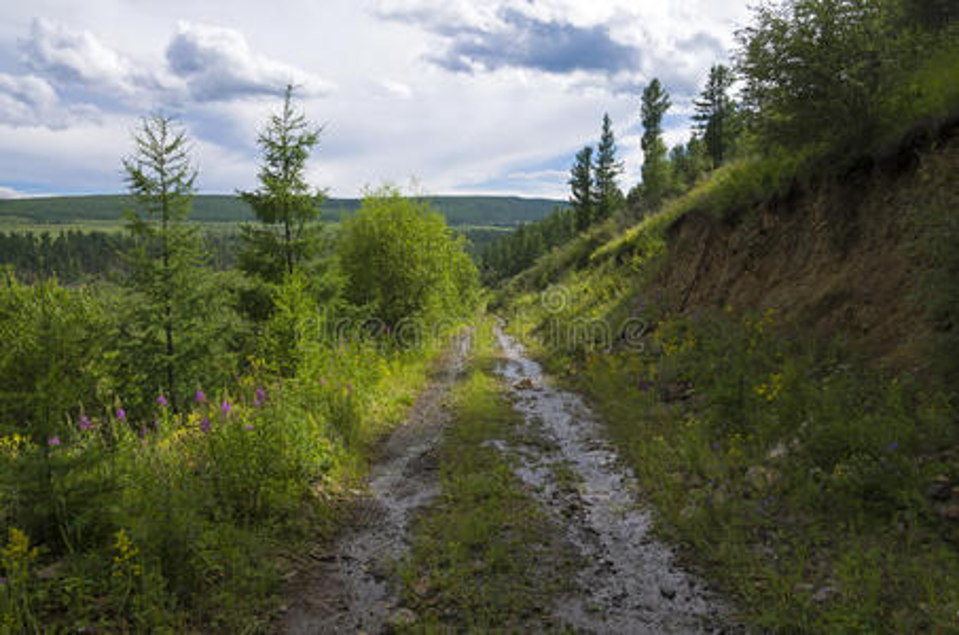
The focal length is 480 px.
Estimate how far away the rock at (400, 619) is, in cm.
420.7
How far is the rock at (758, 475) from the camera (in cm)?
592.0
